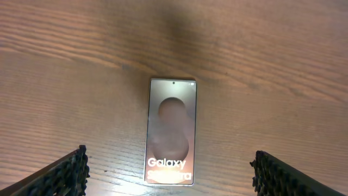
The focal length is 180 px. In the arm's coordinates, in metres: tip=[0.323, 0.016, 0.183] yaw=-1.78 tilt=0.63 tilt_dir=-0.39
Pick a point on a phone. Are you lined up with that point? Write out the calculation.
Phone: at (171, 130)
Spot straight below the gripper: (159, 138)
Offset right in the picture ≈ 0.020 m
Offset up in the picture ≈ 0.012 m
Picture right, in the arm's axes = (cos(yaw), sin(yaw)) = (cos(-1.78), sin(-1.78)) = (-0.208, -0.978)
Picture up, in the arm's axes = (-sin(yaw), cos(yaw)) = (0.978, -0.208)
Move = offset right · picture right + offset up · picture up = 0.020 · (-0.208, -0.978) + 0.012 · (0.978, -0.208) = (0.008, -0.022) m
Goal = tip + move = (0.323, 0.016) + (0.008, -0.022) = (0.331, -0.006) m
Length of the move = √(0.008² + (-0.022)²) = 0.023 m
Lined up (within 0.02 m)? 0.023 ≥ 0.02, so no
